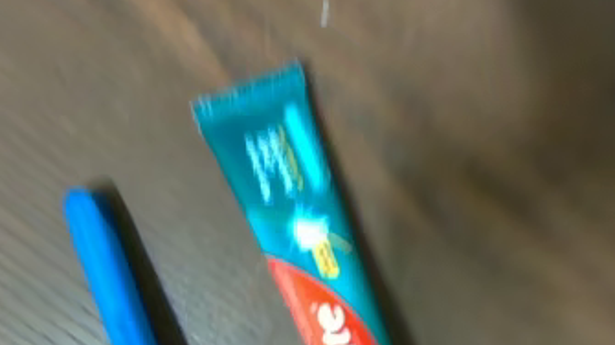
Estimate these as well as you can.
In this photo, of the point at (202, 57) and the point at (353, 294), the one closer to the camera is the point at (353, 294).
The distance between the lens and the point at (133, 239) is 187 mm.
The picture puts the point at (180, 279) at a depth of 184 mm.
